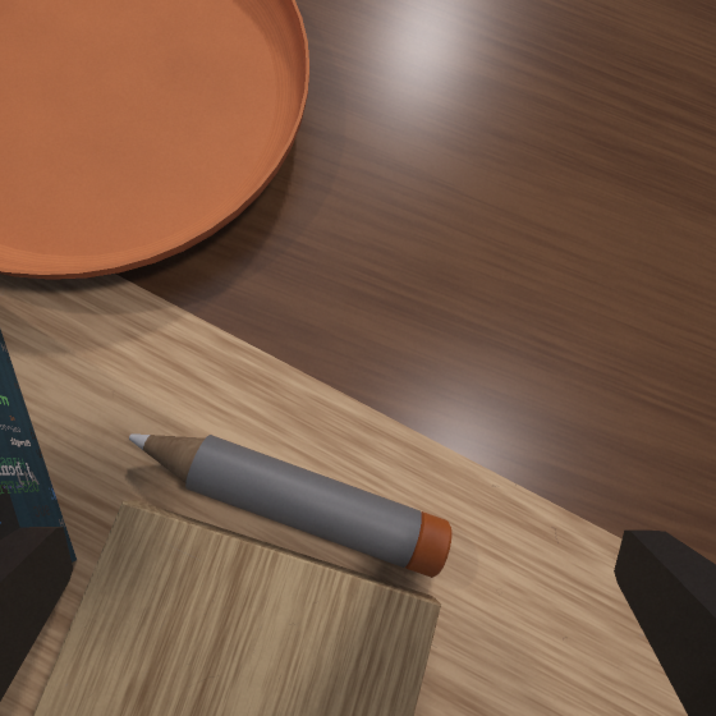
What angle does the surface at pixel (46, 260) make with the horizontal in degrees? 27
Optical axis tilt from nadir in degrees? 14
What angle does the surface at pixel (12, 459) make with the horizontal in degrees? 90
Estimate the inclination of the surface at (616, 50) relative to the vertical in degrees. 90
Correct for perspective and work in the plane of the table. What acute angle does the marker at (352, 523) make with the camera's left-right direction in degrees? 19
